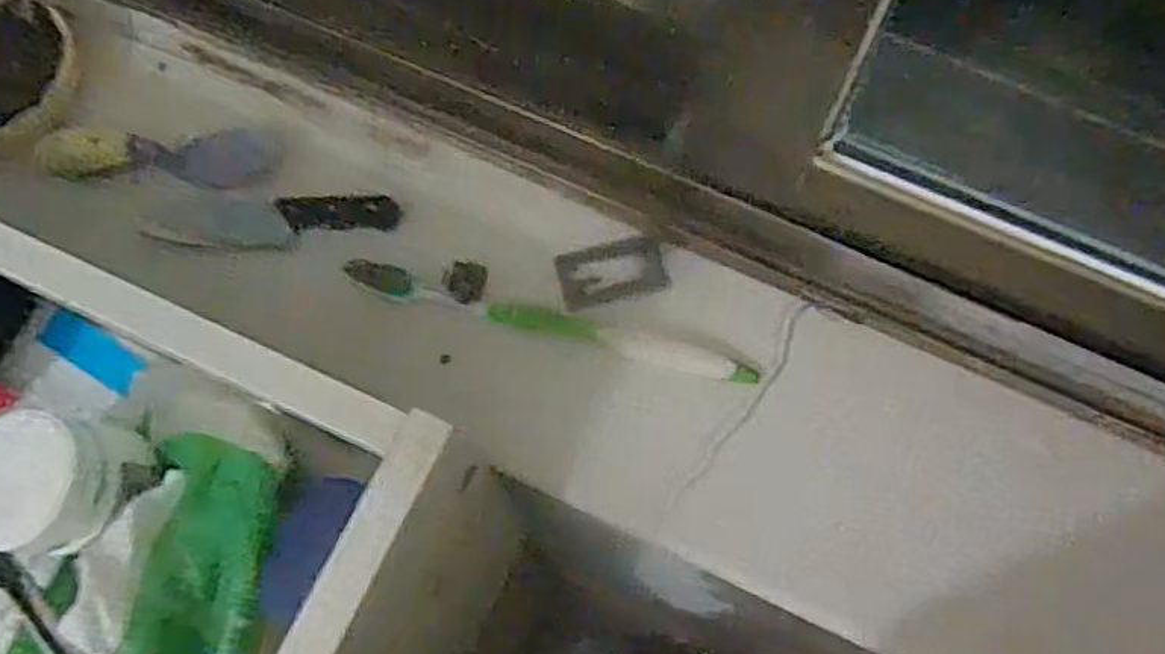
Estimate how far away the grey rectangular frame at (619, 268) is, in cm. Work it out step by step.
Opposite edges: (557, 282), (666, 253)
Actual span across the line of sight ≈ 5.1 cm
Span in pixels = sqrt((666 - 557)^2 + (282 - 253)^2) = 113 px
Focal length ≈ 860 px
Distance from the camera = focal length * actual span / span in pixels = 860 * 5.1 / 113 = 38.8 cm
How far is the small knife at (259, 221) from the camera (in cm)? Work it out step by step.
Opposite edges: (146, 226), (403, 220)
Actual span across the line of sight ≈ 11.6 cm
Span in pixels = sqrt((403 - 146)^2 + (226 - 220)^2) = 257 px
Distance from the camera = focal length * actual span / span in pixels = 860 * 11.6 / 257 = 38.8 cm
